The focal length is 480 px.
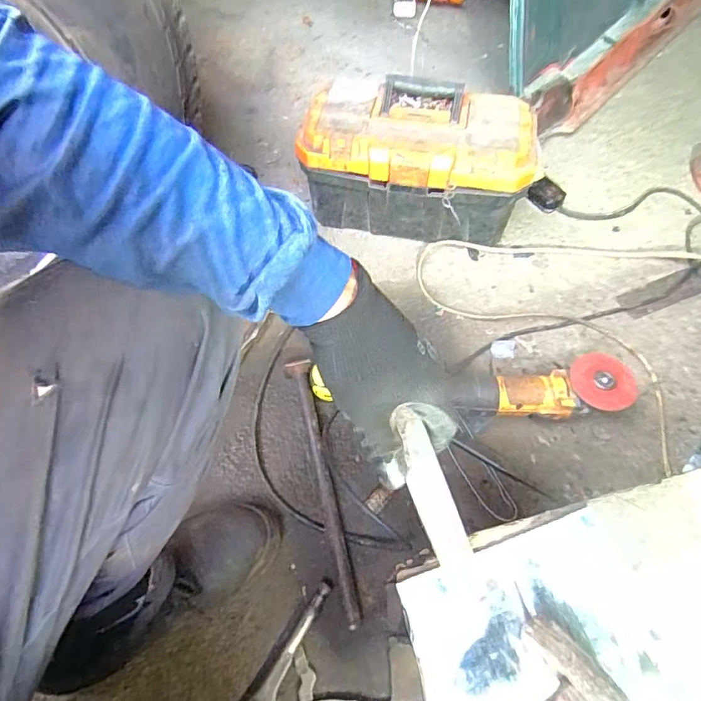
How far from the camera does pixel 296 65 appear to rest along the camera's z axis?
4.123 ft

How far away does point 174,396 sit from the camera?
12.78 inches

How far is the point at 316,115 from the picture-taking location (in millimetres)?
821

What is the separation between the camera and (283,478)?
702 millimetres

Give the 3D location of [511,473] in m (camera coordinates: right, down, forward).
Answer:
(0.232, 0.178, 0.695)

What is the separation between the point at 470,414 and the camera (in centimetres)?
70.4

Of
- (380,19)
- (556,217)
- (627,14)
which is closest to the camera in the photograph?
(556,217)

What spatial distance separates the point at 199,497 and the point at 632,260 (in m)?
0.856

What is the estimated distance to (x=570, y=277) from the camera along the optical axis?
0.884 metres

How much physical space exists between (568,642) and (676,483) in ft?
0.555

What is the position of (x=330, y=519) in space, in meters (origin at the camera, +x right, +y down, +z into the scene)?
(-0.026, 0.227, 0.645)

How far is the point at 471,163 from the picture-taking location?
0.754 m

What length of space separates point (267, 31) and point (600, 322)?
3.971 feet

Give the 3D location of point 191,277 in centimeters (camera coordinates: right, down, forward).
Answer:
(-10.1, -4.7, 30.7)

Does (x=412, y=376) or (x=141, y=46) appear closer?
(x=412, y=376)

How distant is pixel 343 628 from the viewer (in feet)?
1.966

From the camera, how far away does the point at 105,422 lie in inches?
12.01

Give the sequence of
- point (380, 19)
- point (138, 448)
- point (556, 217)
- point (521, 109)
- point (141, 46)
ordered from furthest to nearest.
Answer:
point (380, 19), point (556, 217), point (521, 109), point (141, 46), point (138, 448)

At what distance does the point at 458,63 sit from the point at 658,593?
132.8 centimetres

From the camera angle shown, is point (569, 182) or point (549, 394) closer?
point (549, 394)

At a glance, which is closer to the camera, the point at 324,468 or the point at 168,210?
the point at 168,210

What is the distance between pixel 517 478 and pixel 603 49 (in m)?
1.018

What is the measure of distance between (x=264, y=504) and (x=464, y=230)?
582 mm
